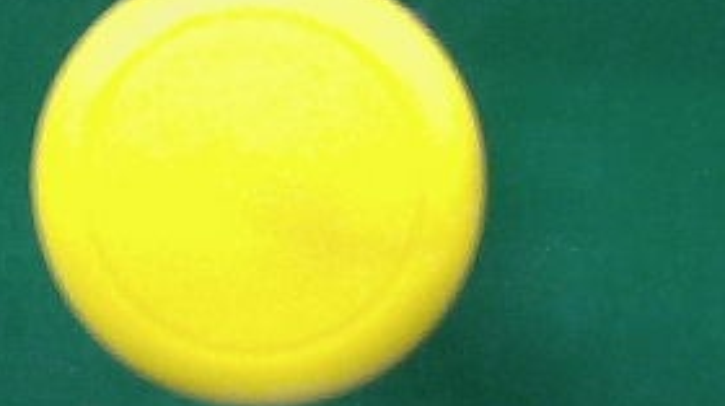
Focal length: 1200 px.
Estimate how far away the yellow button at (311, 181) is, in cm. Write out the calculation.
Physical size ≈ 5.2 cm
Edges: (32, 181), (482, 181)
Size in pixels = 482 - 32 = 450 px
Depth = focal length · physical size / size in pixels = 1200 · 5.2 / 450 = 13.9 cm
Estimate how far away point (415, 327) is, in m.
0.134
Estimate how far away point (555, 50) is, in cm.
17.0
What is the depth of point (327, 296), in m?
0.130
